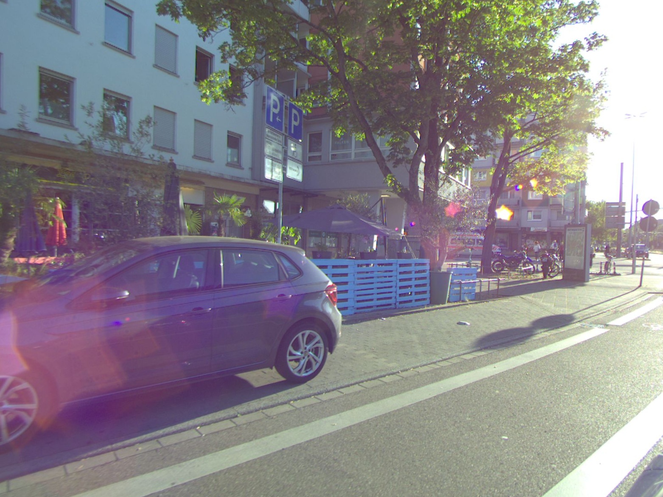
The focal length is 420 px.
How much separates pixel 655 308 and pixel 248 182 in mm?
15227

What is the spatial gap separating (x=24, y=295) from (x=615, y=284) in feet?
57.7

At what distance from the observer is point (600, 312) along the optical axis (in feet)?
32.2

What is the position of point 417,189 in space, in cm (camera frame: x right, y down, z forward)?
(220, -145, 1074)

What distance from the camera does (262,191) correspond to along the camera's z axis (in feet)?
70.6

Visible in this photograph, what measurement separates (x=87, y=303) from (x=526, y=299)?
10524 millimetres

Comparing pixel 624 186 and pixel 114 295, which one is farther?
pixel 624 186

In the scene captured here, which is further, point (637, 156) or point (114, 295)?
point (637, 156)

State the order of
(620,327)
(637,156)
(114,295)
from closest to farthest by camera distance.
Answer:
1. (114,295)
2. (620,327)
3. (637,156)

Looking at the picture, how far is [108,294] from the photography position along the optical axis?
3204mm

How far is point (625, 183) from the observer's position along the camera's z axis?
5226 centimetres

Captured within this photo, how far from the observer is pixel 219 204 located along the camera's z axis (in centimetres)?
1381

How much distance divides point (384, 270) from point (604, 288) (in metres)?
9.99

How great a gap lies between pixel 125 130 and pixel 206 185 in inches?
508

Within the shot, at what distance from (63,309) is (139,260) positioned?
0.68 m

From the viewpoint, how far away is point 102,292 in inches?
125

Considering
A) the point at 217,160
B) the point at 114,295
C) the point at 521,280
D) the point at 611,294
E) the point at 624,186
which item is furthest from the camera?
the point at 624,186

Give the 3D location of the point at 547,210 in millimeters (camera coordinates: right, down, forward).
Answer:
(29028, -4897, 56414)

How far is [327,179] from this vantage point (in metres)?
23.9

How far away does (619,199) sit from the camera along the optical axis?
53.0m

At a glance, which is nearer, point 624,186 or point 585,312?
point 585,312

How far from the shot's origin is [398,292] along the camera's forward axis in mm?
8801

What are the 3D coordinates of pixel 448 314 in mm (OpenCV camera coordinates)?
(2391, 1282, 8580)
